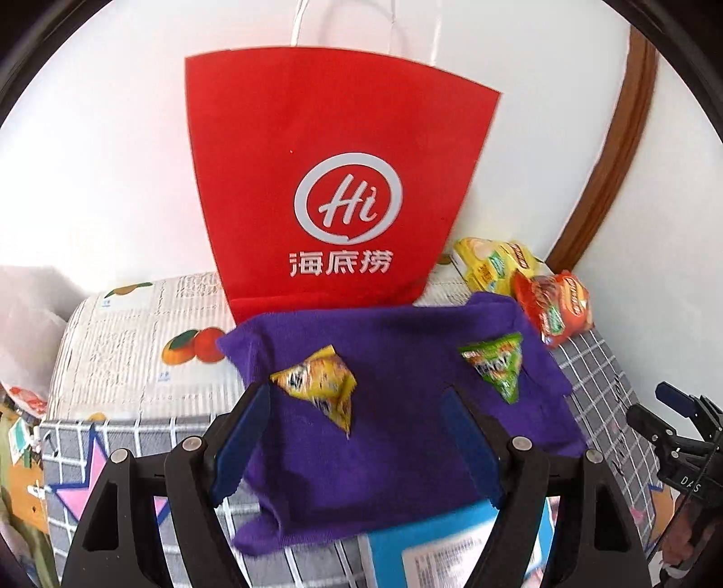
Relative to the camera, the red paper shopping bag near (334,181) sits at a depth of 183 millimetres.
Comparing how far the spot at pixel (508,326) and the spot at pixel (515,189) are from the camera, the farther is the spot at pixel (515,189).
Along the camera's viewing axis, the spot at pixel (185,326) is 285 millimetres out.
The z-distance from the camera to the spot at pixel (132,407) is 204 millimetres.
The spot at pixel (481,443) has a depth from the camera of 74 millimetres.
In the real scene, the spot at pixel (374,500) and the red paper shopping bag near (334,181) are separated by 255 millimetres, point to point.
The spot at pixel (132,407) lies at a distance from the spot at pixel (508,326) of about 450 millimetres.
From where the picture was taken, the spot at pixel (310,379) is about 225 millimetres away.
